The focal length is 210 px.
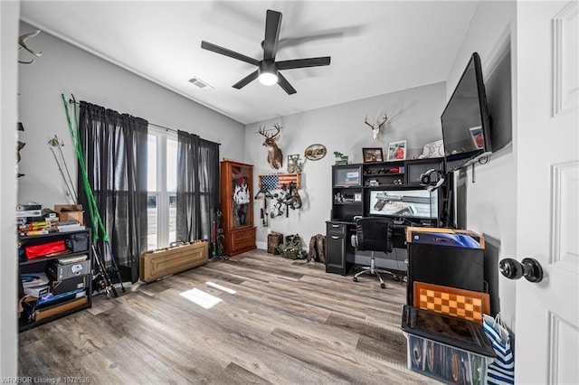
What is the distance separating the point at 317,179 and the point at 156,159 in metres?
2.76

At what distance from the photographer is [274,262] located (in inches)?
145

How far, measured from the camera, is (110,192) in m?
2.57

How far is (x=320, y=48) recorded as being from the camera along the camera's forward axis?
2.36 metres

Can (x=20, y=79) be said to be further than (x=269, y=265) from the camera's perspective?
No

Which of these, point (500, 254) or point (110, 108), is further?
point (110, 108)

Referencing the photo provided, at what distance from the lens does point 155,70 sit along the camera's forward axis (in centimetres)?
275

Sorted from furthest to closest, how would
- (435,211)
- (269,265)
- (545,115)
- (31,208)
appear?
(269,265), (435,211), (31,208), (545,115)

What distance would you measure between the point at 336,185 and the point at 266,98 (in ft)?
6.29

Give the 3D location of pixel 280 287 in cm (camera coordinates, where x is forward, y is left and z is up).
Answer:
(264, 12, -123)

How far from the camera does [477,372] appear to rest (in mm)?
1172

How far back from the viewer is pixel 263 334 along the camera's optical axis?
175cm

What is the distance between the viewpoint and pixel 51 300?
6.33 ft

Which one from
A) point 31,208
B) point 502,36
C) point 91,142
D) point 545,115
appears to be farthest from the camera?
point 91,142

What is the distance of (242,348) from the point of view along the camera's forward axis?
1.59 m

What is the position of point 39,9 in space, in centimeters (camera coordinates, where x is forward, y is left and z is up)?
(188, 229, 168)

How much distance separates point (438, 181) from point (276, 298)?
7.27 feet

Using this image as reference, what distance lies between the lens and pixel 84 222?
93.9 inches

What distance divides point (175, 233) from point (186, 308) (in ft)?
5.30

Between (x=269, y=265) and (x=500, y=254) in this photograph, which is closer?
(x=500, y=254)

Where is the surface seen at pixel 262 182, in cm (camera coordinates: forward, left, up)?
(456, 59, 23)

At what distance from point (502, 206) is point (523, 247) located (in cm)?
102

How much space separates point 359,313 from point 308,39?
9.60 feet
